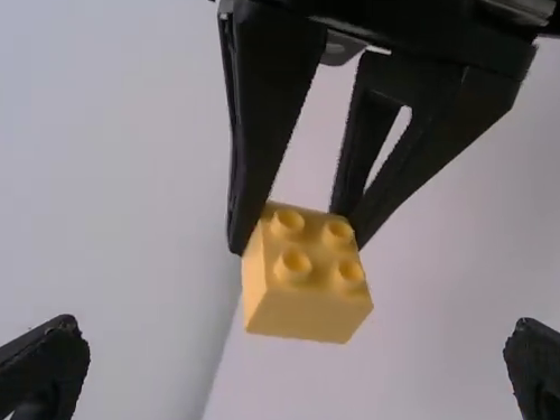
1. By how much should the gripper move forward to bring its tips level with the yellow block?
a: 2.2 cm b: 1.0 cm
a
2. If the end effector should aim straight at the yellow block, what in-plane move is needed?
Right 0.4 cm; up 0.0 cm.
